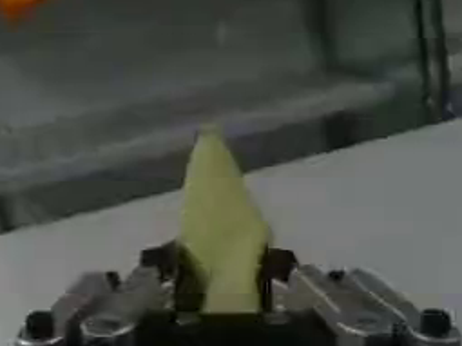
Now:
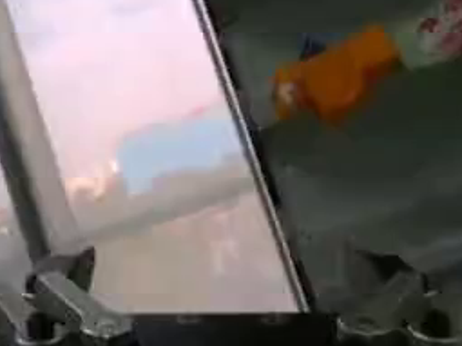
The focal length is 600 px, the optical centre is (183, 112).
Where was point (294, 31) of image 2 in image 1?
out of view
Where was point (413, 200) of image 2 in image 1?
[115, 104]
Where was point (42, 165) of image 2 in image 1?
out of view
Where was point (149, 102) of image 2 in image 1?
out of view
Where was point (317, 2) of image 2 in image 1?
out of view
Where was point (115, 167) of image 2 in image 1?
out of view
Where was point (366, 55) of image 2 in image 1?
out of view
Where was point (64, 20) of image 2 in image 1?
out of view
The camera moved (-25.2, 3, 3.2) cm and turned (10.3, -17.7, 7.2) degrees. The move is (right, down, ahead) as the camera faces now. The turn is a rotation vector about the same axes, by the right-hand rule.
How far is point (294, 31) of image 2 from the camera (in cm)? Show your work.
Same point in image 1: out of view, so can't triangulate
Depth by eye ≈ 154.9 cm
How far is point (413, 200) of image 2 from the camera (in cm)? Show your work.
Same point in image 1: (115, 104)
Lens distortion: small
Without the rotation = (115, 104) rotated by (-10.3, 17.7, -7.2) degrees = (309, 211)
Disparity in x = 309 - 413 = -104 px
Pixels from centre = 309 - 183 = 126 px
Depth = (focal length × move right - pixels from centre × move ahead) / disparity = (600 × (-25.2) - 126 × 3.2) / (-104) = (-15120 - 403.2) / (-104) = -15523.2 / (-104) = 149.3 cm
